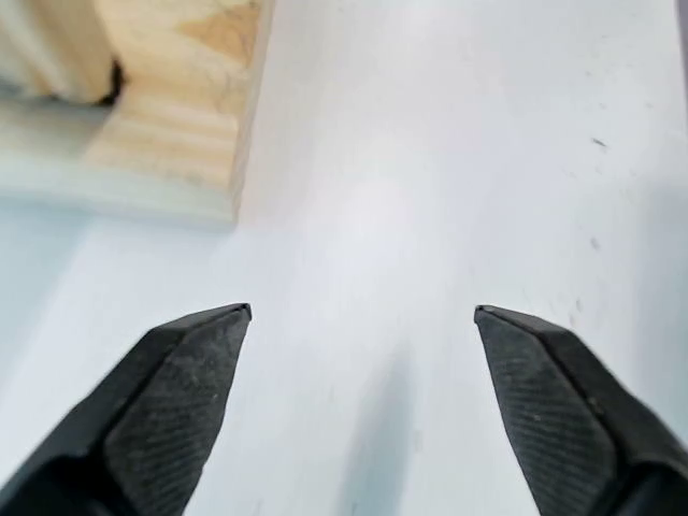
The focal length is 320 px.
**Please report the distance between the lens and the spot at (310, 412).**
Maybe 11.9 cm.

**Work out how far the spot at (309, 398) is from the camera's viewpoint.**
Roughly 12.0 cm.

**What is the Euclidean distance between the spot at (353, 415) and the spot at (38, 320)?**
Roughly 11.5 cm.

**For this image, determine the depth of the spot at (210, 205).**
12.3 cm, roughly.

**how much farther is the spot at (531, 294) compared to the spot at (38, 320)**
Roughly 4.0 cm farther from the camera.

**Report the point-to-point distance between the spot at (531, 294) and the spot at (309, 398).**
Best guess: 11.0 cm.

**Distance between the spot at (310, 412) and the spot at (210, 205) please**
About 8.5 cm apart.

